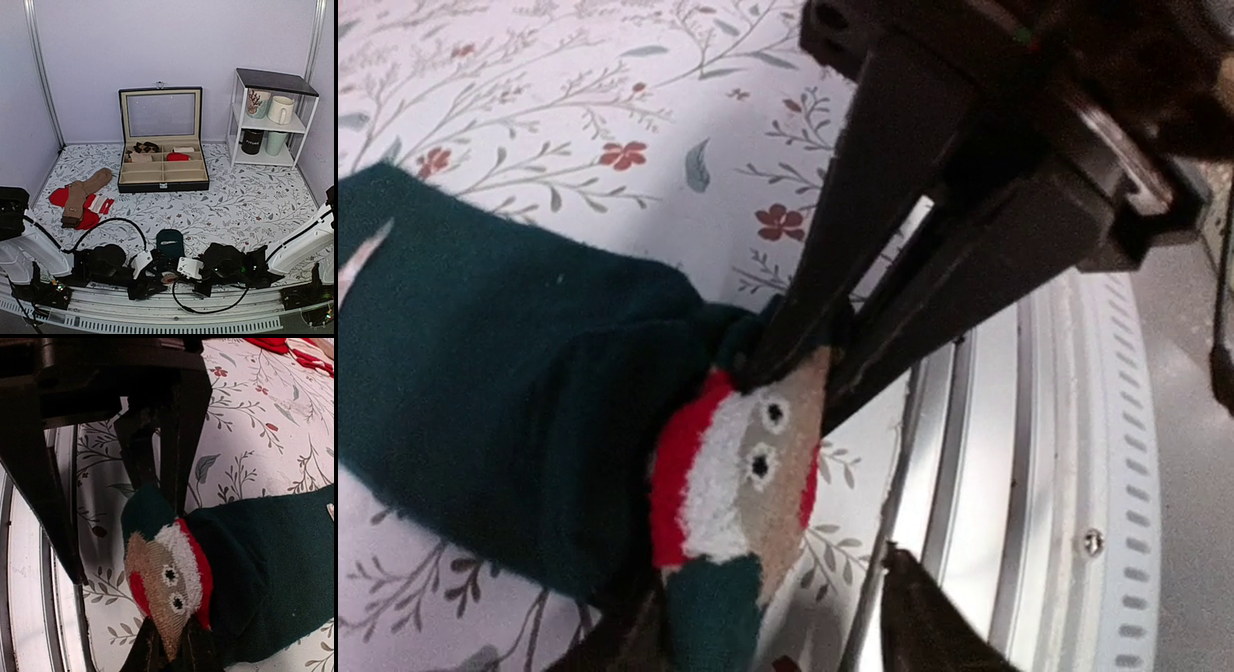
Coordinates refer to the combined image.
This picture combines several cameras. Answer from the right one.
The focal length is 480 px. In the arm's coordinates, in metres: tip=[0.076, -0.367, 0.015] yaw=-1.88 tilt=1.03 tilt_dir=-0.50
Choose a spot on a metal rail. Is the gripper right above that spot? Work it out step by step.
Metal rail: at (996, 462)
Going straight down, the gripper lands at: (782, 571)
Error right in the picture ~ 0.075 m
Error up in the picture ~ 0.031 m
Picture right, in the arm's axes = (cos(yaw), sin(yaw)) = (cos(-1.88), sin(-1.88)) = (-0.304, -0.953)
Picture up, in the arm's axes = (-sin(yaw), cos(yaw)) = (0.953, -0.304)
Move = error right * picture right + error up * picture up = 0.075 * (-0.304, -0.953) + 0.031 * (0.953, -0.304) = (0.007, -0.081) m
Target = tip + move = (0.076, -0.367) + (0.007, -0.081) = (0.083, -0.448) m
Length of the move = sqrt(0.007**2 + (-0.081)**2) = 0.081 m
Lined up (within 0.02 m)? 0.081 >= 0.02, so no
